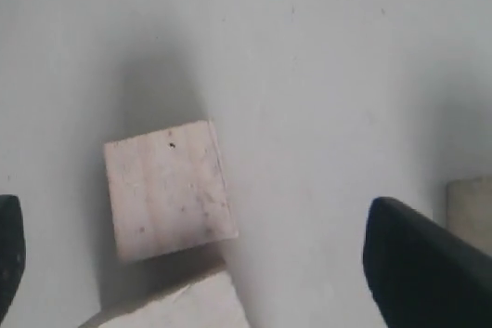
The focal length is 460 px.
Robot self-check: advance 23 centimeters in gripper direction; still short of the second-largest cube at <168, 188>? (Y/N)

N

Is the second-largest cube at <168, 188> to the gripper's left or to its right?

left

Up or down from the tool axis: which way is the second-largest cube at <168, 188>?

down

